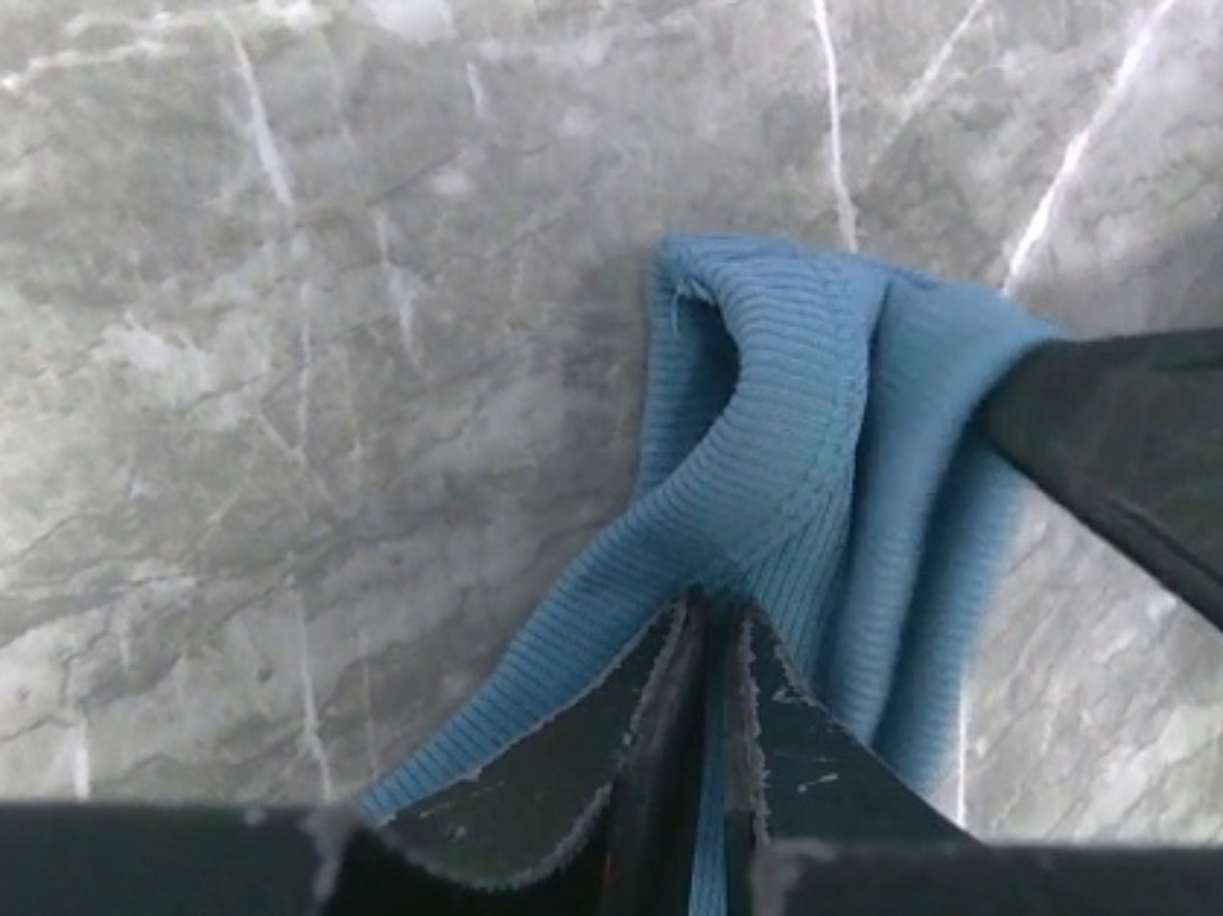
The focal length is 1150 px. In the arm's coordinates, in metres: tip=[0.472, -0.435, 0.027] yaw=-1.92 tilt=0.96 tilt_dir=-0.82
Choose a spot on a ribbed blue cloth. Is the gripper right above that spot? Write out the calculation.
Ribbed blue cloth: pixel (824, 488)
Where the gripper would land: (686, 616)
Gap right in the picture ≈ 0.006 m
Gap up in the picture ≈ 0.019 m
Picture right, in the arm's axes = (cos(yaw), sin(yaw)) = (cos(-1.92), sin(-1.92)) = (-0.342, -0.940)
Picture up, in the arm's axes = (-sin(yaw), cos(yaw)) = (0.940, -0.342)
Move = gap right × picture right + gap up × picture up = 0.006 × (-0.342, -0.940) + 0.019 × (0.940, -0.342) = (0.016, -0.012) m
Goal = tip + move = (0.472, -0.435) + (0.016, -0.012) = (0.488, -0.447) m
Distance to move = √(0.016² + (-0.012)²) = 0.02000 m
Lined up (within 0.02 m)? 0.02000 ≥ 0.02, so no
